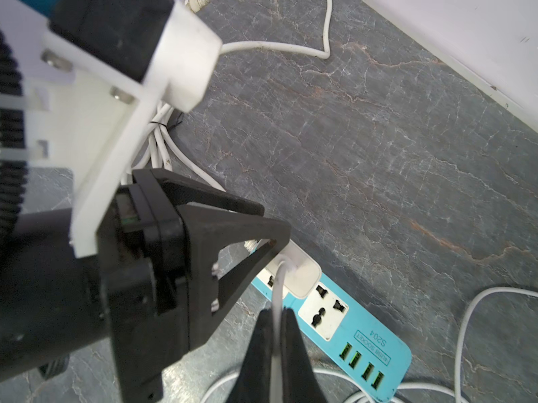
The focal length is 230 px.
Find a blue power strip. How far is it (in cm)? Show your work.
Position in the image: (363, 347)
Edges: (329, 357), (369, 313)
Apparent span = √((369 − 329)² + (357 − 313)²) = 59 px
Actual span ≈ 4.8 cm
Depth = focal length × actual span / apparent span = 230 × 4.8 / 59 = 18.7 cm
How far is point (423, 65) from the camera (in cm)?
29.2
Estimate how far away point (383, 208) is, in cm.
24.5
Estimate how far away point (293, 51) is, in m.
0.303
